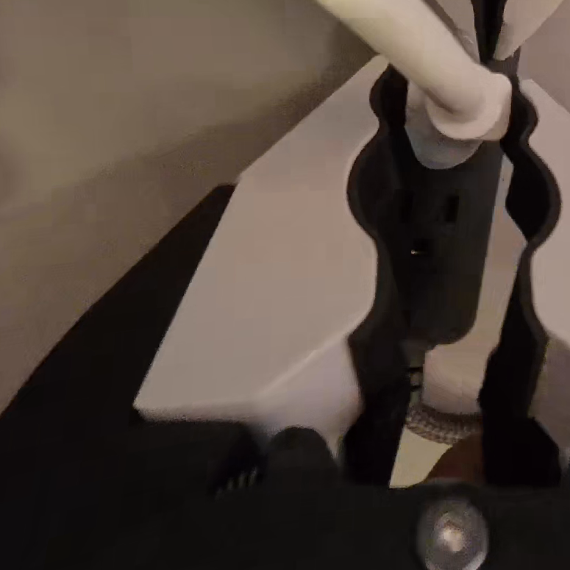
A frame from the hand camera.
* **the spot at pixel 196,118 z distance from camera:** 180 mm.
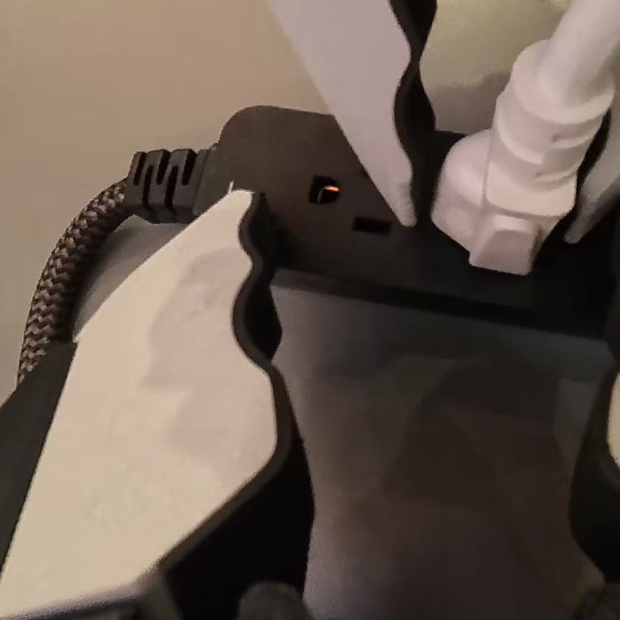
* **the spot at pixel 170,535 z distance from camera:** 71 mm.
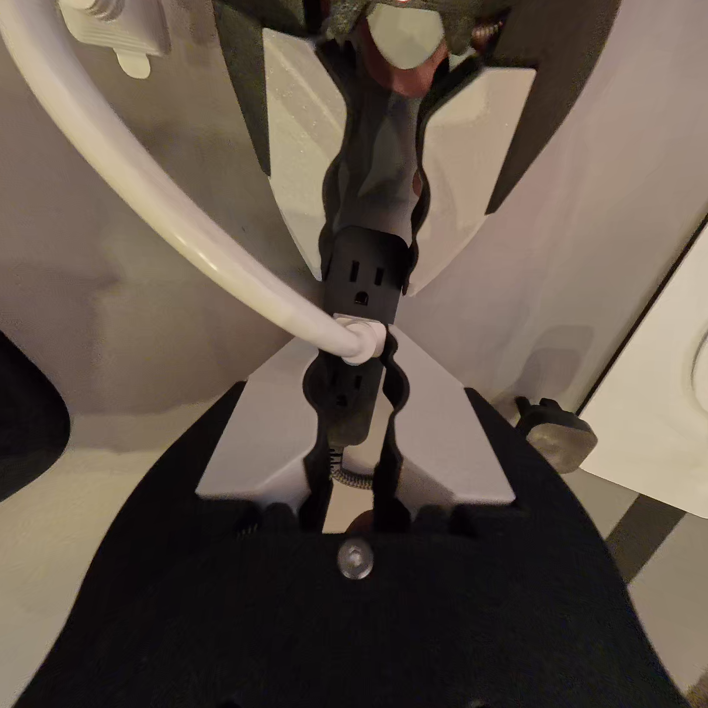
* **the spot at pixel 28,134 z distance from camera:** 148 mm.
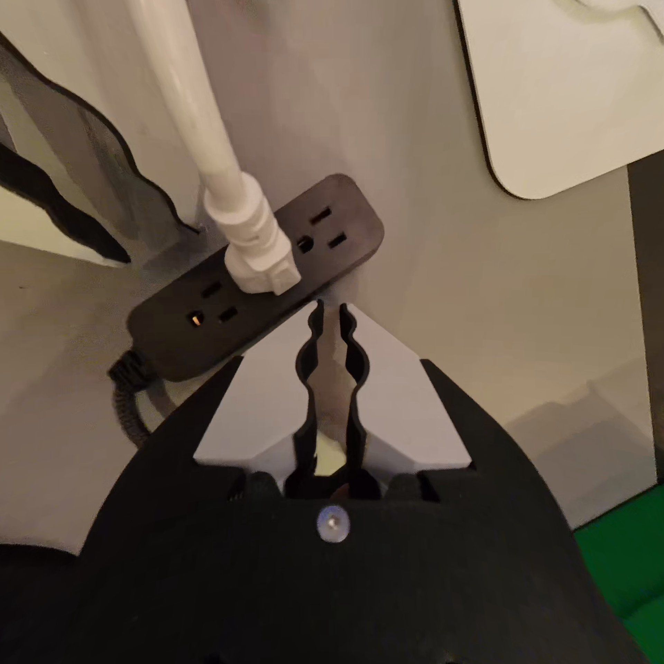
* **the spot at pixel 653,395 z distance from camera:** 205 mm.
